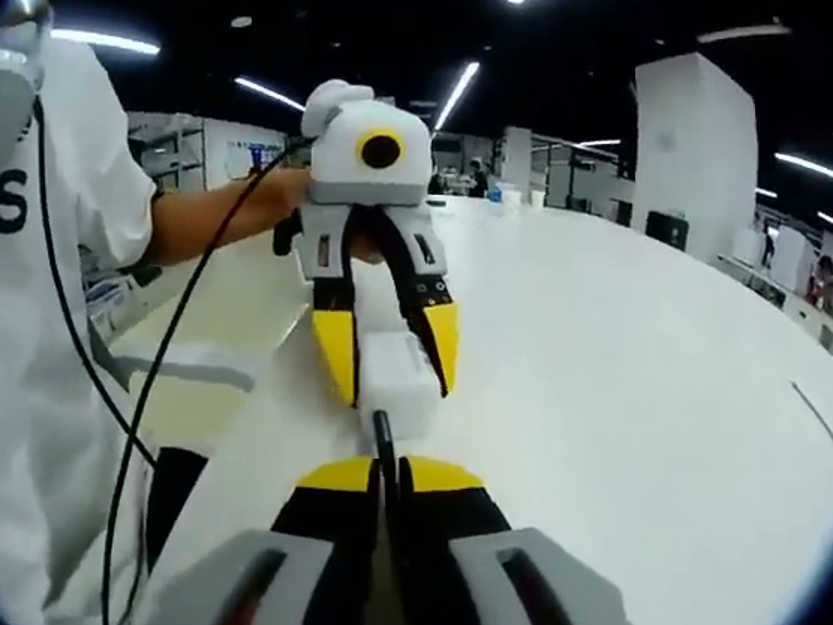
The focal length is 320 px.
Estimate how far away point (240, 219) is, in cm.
25.4
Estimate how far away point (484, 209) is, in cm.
112.0
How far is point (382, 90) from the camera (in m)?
4.626
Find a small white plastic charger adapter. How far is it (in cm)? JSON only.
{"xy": [399, 382], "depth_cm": 14.6}
